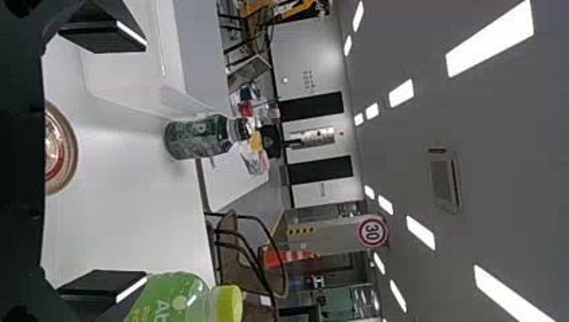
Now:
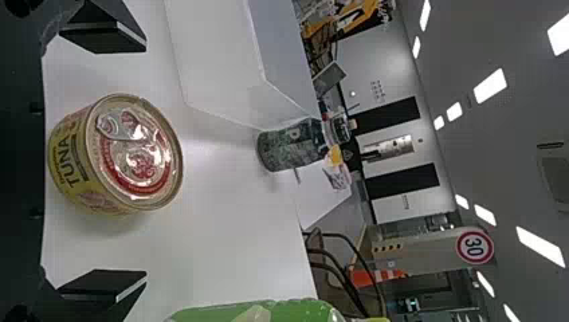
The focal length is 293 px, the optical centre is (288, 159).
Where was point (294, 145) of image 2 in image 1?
[199, 138]
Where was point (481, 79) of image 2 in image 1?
[395, 86]
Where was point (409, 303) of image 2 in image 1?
[316, 281]
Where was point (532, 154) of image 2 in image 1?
[422, 157]
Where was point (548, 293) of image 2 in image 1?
[421, 269]
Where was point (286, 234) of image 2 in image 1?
[188, 217]
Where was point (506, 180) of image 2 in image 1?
[404, 176]
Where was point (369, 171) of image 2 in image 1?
[292, 157]
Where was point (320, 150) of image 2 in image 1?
[222, 145]
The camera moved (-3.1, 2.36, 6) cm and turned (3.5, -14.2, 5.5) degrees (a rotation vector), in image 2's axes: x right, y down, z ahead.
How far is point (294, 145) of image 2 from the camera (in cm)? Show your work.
In image 1: (199, 138)
Lens distortion: small
Corrected for the turn = (199, 138) rotated by (-3.5, 14.2, -5.5) degrees = (274, 161)
Parallax in x = 274 - 294 = -20 px
Pixels from centre = 274 - 288 = -14 px
Depth = (focal length * move right - pixels from centre * move ahead) / parallax = (293 * (-3.1) - (-14) * 6) / (-20) = (-908.3 - (-84)) / (-20) = -824.3 / (-20) = 41.2 cm
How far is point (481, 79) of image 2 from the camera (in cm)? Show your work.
In image 1: (395, 86)
Lens distortion: small
Corrected for the turn = (395, 86) rotated by (-3.5, 14.2, -5.5) degrees = (477, 82)
Parallax in x = 477 - 481 = -4 px, too small to triangulate
Estimated depth ~ 422.0 cm
